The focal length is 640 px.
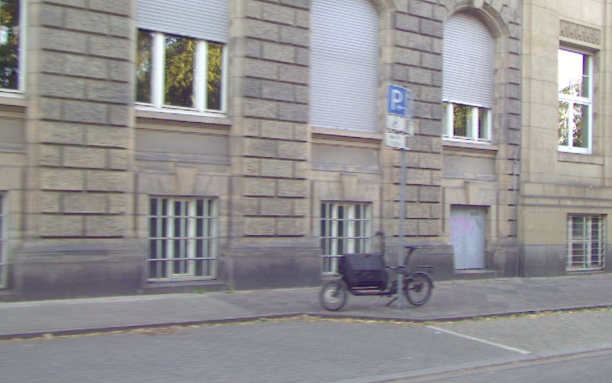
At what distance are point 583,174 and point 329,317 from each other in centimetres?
1071

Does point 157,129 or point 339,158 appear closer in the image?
point 157,129

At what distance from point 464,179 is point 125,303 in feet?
27.8

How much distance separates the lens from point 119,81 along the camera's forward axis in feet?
33.6

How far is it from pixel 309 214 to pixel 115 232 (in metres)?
3.90

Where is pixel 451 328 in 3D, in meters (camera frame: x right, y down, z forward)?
(1.95, 1.78, 8.63)

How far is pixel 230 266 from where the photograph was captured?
11.1 meters

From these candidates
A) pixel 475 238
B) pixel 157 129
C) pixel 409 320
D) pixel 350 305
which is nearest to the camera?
pixel 409 320

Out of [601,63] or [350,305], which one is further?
[601,63]

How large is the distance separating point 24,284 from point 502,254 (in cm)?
1044

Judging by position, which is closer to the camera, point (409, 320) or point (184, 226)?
point (409, 320)

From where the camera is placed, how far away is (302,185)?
39.8 feet

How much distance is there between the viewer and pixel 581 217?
16886mm

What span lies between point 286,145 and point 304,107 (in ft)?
2.70

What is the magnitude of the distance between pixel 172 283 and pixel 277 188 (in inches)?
104

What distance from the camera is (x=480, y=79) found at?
15314mm

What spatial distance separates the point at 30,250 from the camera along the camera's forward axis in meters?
9.32

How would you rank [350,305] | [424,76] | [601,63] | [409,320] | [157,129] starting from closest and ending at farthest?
[409,320] < [350,305] < [157,129] < [424,76] < [601,63]

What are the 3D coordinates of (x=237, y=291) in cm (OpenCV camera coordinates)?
(-117, 164, 1078)

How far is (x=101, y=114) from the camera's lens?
10.0m

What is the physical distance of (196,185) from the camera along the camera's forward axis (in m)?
11.1

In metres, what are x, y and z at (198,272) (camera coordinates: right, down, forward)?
(-1.93, 1.40, 11.33)

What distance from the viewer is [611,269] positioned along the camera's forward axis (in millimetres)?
16802
